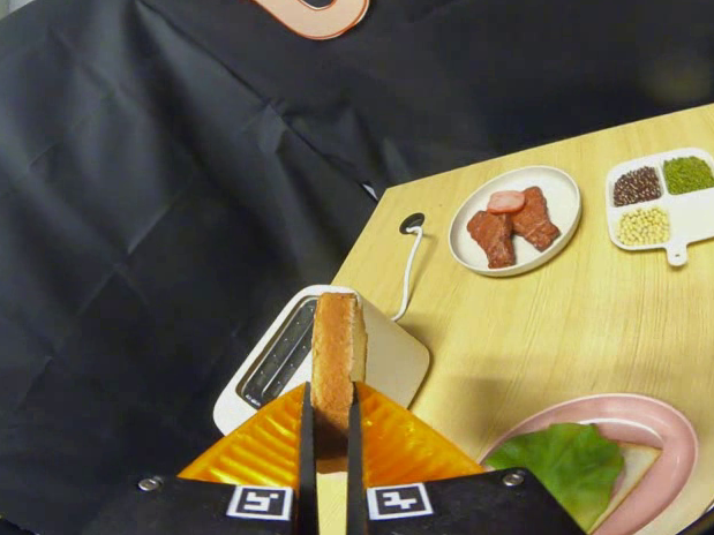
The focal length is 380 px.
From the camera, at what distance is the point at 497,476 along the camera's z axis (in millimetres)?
73

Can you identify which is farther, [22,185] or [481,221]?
[22,185]

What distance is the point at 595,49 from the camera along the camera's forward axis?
1.425 feet

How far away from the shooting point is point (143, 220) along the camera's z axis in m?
0.856

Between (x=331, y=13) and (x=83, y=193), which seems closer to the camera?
(x=331, y=13)

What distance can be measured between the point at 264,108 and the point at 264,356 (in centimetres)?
93.7

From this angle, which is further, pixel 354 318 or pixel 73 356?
pixel 73 356

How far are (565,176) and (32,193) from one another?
115.1cm

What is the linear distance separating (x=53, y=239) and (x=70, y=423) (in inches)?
21.82

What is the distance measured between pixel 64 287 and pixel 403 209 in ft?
2.765

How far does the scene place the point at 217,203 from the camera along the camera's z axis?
993mm

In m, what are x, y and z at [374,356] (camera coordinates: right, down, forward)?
(0.018, 0.103, 0.369)

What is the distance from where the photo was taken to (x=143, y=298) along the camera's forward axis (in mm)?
842

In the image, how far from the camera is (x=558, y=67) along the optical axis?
0.516 meters

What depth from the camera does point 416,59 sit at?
0.674 metres

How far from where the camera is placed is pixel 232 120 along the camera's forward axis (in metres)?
0.999

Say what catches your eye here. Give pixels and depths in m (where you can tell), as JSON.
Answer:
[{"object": "leafy greens", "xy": [564, 468], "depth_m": 0.224}, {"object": "dark grommet", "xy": [412, 223], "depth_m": 0.709}, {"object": "pink plate", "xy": [668, 459]}, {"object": "wooden table", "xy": [622, 321], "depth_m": 0.305}, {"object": "white toaster", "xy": [391, 358], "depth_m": 0.384}]

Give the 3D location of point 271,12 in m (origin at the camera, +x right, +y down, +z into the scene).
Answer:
(-0.200, -0.711, 0.705)
